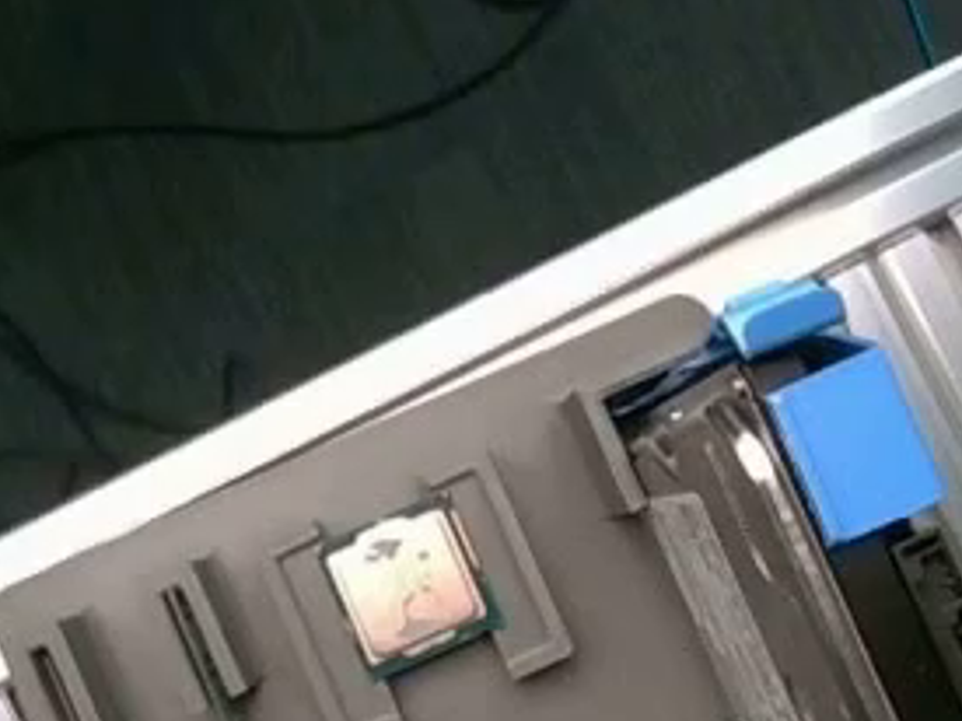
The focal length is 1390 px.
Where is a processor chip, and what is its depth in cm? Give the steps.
Pixel: (404, 575)
Edges: (381, 520), (437, 652)
Span in pixels = √((437 - 381)² + (652 - 520)²) = 143 px
Actual span ≈ 3.6 cm
Depth = focal length · actual span / span in pixels = 1390 · 3.6 / 143 = 35.0 cm
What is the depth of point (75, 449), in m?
1.193
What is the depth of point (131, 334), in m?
1.198
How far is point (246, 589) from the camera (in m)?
0.359
